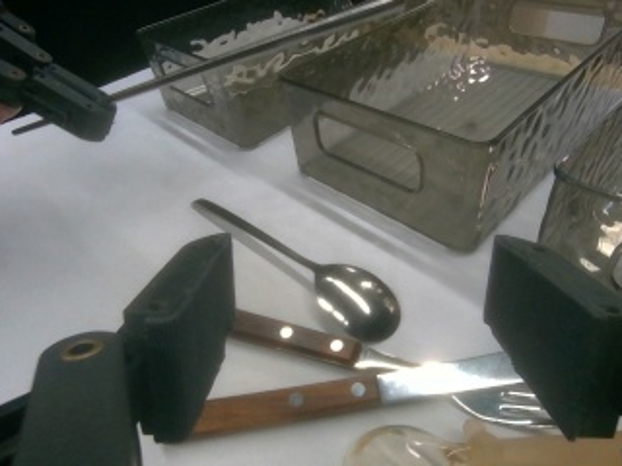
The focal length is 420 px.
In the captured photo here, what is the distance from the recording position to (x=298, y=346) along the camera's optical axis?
0.676ft

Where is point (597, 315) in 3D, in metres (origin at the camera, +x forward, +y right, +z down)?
(0.067, 0.047, 0.013)

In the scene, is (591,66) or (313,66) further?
(313,66)

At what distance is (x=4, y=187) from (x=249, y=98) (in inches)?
8.97

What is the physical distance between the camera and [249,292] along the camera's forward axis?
0.811 ft

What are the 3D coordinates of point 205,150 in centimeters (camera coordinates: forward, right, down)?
(37.2, -9.2, -7.2)

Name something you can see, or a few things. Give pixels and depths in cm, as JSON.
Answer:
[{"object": "wooden-handled fork", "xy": [300, 340], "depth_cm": 20.7}, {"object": "wooden-handled knife", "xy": [300, 402], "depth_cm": 18.3}, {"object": "metal spoon", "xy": [358, 296], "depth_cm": 22.2}]

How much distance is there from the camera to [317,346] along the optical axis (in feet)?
0.669

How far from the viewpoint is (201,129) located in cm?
40.2

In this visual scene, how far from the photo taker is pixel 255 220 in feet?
0.968

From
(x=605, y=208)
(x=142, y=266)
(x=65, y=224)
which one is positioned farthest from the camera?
(x=65, y=224)

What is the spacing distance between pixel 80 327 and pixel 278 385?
4.95 inches

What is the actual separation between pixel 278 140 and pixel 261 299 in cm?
17.4

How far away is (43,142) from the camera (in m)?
0.420

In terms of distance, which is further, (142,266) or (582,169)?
(142,266)

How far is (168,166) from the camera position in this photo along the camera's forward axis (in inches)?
14.24

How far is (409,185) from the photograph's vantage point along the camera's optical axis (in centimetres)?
25.7

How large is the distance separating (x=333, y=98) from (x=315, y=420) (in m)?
0.174
